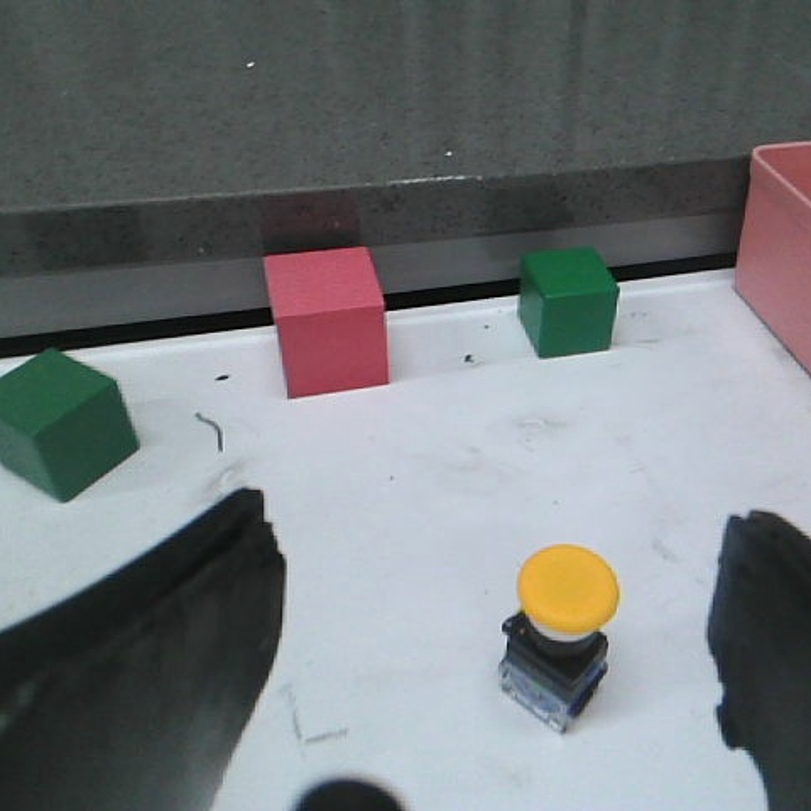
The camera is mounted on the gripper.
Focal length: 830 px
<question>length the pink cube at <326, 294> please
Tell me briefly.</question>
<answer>Roughly 81 millimeters.</answer>
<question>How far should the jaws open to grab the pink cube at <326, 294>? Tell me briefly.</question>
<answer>Just about 56 millimeters.</answer>
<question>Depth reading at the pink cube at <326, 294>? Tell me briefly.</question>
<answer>It's about 454 millimeters away.</answer>
